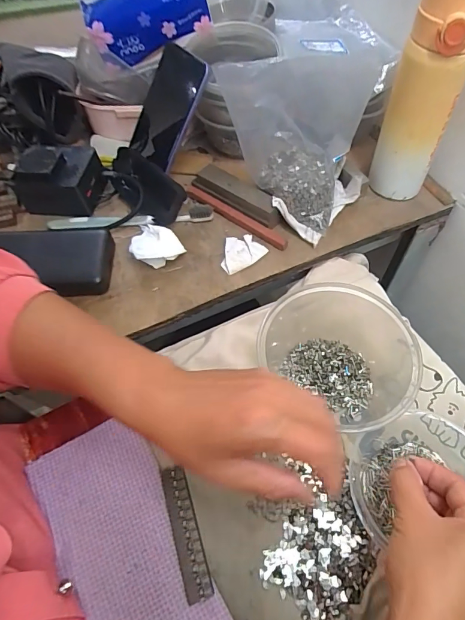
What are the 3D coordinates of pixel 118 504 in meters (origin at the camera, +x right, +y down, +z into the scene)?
(-0.091, 0.165, 0.343)

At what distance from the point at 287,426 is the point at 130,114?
457mm

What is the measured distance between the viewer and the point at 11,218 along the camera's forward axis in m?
0.487

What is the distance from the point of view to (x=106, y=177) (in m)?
0.496

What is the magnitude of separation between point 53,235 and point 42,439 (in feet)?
0.693

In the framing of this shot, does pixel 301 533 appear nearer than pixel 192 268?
Yes

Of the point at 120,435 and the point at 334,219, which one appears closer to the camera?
the point at 120,435

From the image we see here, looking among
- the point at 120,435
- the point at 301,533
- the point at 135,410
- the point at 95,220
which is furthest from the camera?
the point at 95,220

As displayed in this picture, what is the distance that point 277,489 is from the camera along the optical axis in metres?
0.224

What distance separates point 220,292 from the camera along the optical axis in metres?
0.416

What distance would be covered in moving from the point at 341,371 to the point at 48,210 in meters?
0.391

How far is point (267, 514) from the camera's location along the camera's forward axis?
321mm

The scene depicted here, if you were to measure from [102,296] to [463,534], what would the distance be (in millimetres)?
374

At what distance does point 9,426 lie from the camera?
1.371ft

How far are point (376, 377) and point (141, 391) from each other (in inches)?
9.92

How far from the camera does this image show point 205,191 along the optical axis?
48.2cm

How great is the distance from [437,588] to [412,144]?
1.368ft

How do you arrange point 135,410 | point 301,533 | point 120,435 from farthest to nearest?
point 120,435 → point 301,533 → point 135,410

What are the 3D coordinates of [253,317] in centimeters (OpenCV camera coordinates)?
(2.8, 0.8, 41.3)

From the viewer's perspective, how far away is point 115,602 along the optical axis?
1.002 feet

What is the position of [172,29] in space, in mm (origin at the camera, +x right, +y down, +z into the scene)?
(-67, -341, 479)

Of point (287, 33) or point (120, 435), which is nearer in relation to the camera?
point (120, 435)

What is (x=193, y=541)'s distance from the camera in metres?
0.311
